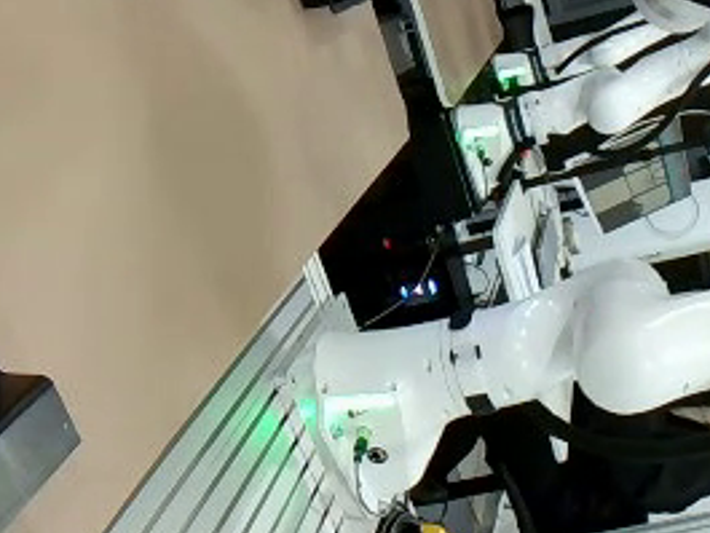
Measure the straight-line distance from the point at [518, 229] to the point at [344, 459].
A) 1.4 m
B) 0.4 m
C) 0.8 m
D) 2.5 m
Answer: A) 1.4 m
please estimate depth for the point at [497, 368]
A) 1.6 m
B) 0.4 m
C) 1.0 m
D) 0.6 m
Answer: C) 1.0 m
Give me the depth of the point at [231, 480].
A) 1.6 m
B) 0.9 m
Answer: B) 0.9 m
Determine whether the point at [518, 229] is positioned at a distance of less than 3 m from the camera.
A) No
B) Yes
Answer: B) Yes
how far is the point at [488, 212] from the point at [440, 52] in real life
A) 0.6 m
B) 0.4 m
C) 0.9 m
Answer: B) 0.4 m
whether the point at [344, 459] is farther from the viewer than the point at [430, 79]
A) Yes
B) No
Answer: B) No
